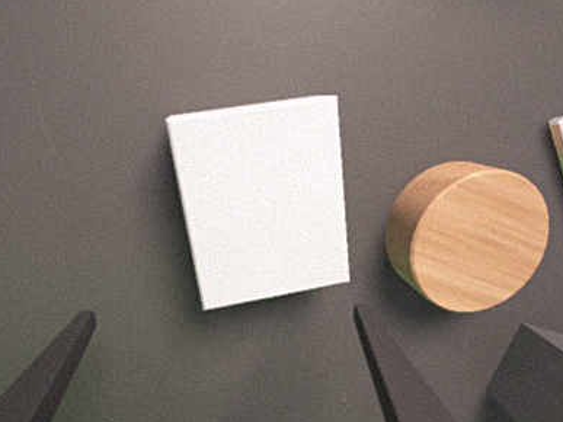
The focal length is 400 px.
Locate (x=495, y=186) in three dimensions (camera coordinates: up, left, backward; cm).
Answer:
(0.8, -6.9, -13.3)

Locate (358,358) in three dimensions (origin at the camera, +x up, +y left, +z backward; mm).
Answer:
(-61, -31, -165)

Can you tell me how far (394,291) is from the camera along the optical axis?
0.524 feet

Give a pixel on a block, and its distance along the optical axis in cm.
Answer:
(262, 198), 11.4 cm

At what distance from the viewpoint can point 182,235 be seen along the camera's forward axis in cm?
13.6

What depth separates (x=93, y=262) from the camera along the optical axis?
0.433 ft

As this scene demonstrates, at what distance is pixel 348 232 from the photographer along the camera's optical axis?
0.488 ft

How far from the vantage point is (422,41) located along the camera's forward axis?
0.14m

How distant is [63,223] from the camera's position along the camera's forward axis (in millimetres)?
127

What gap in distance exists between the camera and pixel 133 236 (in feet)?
0.43

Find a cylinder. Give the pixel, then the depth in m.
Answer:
(467, 235), 0.135 m

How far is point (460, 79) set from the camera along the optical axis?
14.2 cm
